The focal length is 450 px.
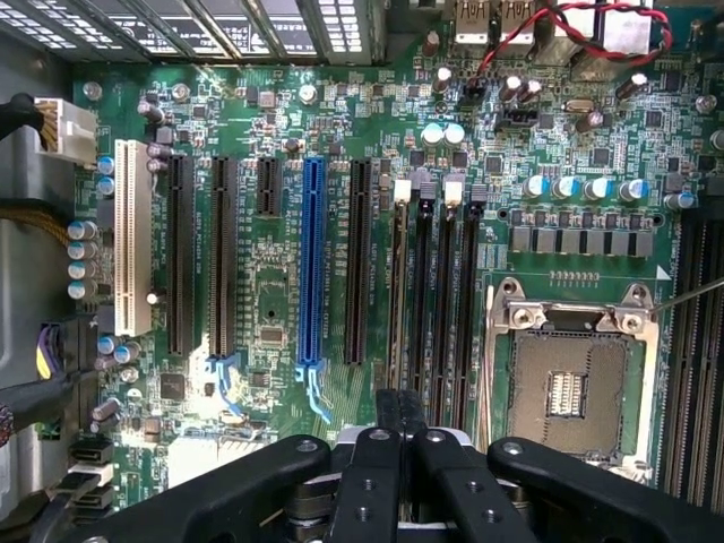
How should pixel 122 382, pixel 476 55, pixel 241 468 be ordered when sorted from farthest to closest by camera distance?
pixel 122 382 → pixel 476 55 → pixel 241 468

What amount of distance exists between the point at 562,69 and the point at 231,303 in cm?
17.7

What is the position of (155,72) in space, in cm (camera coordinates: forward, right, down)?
(19.9, -9.3, -9.2)

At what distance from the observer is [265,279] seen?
8.01 inches

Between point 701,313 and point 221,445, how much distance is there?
0.734 feet

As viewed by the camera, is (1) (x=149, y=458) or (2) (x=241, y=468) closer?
(2) (x=241, y=468)

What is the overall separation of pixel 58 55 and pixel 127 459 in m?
0.189

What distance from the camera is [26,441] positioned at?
200 mm

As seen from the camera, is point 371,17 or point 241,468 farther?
point 371,17

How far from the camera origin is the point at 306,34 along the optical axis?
0.177m

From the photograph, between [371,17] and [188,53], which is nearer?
[371,17]

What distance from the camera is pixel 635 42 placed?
0.523 feet

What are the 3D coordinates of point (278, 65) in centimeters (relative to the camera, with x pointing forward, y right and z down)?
(19.6, -3.6, -9.4)

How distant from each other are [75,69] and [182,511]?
208mm

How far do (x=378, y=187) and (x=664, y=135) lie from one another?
0.124 metres

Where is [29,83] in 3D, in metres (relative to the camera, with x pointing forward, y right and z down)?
(0.187, -0.140, -0.082)

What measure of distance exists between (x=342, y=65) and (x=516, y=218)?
102 mm

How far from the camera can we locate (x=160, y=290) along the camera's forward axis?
20.1cm

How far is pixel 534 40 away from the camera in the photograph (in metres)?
0.176

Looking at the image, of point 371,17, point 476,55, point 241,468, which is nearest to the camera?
point 241,468

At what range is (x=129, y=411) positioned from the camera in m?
0.212

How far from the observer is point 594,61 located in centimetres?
17.1

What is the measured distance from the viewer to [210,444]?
0.673 feet
